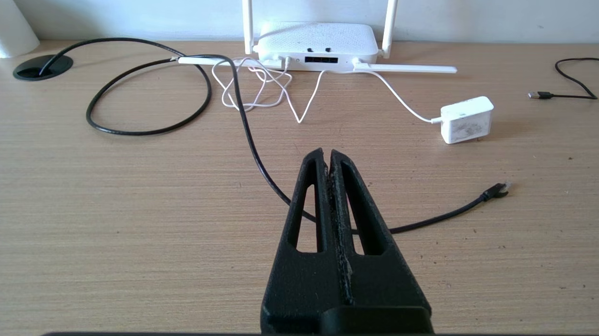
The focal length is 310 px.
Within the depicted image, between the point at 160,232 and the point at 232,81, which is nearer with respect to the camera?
the point at 160,232

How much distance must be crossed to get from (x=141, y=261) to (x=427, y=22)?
59.3cm

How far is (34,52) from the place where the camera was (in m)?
0.556

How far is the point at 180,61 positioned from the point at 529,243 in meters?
0.530

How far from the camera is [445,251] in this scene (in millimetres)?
300

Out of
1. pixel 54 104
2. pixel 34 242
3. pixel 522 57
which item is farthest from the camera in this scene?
pixel 522 57

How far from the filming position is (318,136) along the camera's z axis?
1.312ft

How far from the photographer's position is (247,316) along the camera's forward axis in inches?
10.27

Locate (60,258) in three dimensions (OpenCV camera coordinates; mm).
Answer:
(-226, 86, 293)

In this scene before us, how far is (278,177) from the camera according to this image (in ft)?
1.164

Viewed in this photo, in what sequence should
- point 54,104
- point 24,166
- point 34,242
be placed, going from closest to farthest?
point 34,242
point 24,166
point 54,104

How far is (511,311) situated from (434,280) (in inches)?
2.52

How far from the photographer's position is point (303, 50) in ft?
1.615

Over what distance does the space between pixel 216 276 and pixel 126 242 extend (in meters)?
0.099

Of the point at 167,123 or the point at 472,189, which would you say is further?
the point at 167,123

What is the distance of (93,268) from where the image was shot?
0.941 ft

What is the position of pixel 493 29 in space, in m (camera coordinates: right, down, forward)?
(0.357, -0.257, 0.583)

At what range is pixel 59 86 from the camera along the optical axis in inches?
18.44

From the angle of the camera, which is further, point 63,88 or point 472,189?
point 63,88

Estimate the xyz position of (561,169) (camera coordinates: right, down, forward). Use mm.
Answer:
(309, 2, 371)

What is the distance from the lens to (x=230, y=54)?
1.824 ft

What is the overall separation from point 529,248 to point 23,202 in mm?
518

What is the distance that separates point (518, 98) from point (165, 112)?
50.8 centimetres
